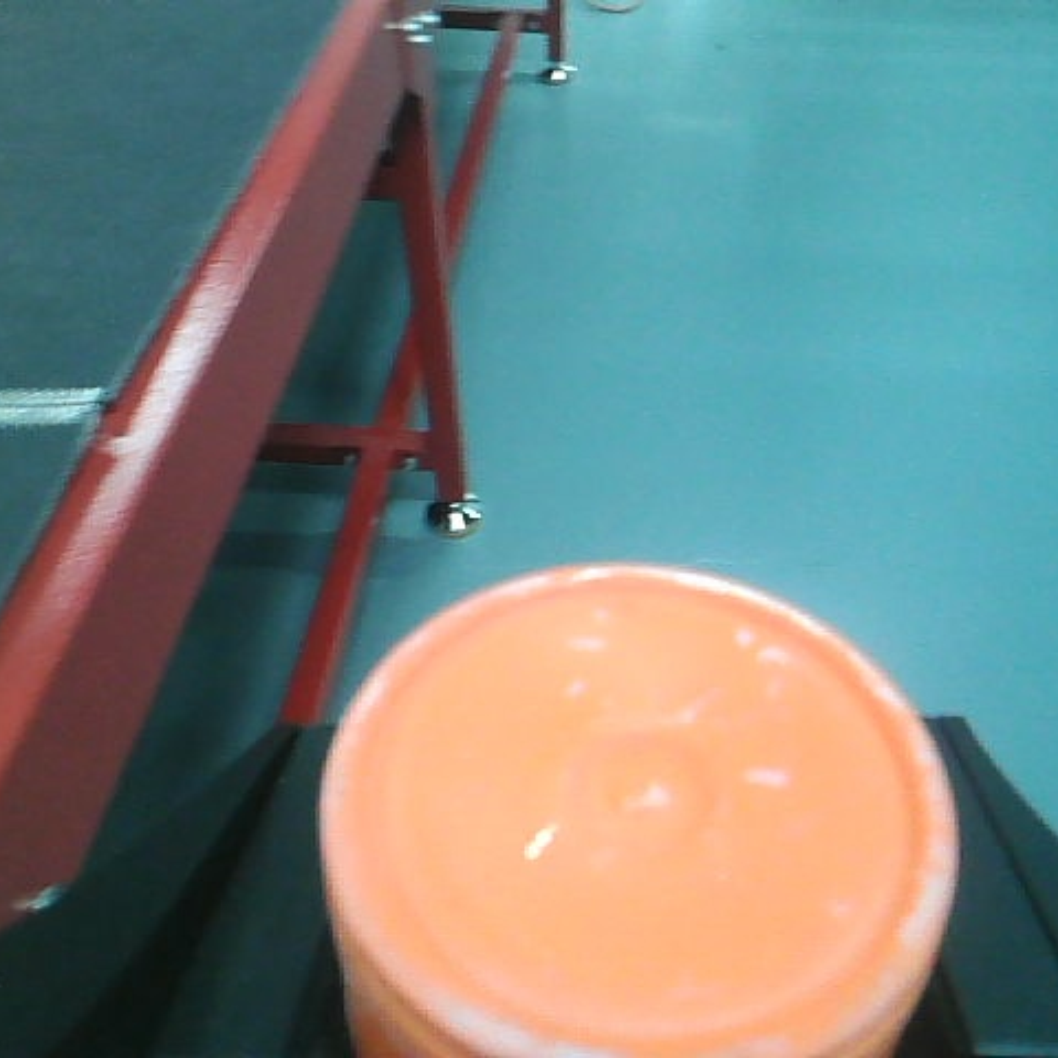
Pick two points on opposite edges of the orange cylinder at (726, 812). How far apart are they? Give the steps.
Actual span ~ 5.3 cm
Edges: (322, 812), (953, 812)
Span in pixels = 953 - 322 = 631 px
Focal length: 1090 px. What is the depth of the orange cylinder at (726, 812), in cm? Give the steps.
Distance = focal length * actual span / span in pixels = 1090 * 5.3 / 631 = 9.2 cm
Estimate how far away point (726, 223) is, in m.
2.047
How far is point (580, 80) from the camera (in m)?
2.425
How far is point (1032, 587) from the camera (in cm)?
146.6
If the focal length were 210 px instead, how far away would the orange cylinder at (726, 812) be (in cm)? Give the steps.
Distance = focal length * actual span / span in pixels = 210 * 5.3 / 631 = 1.8 cm
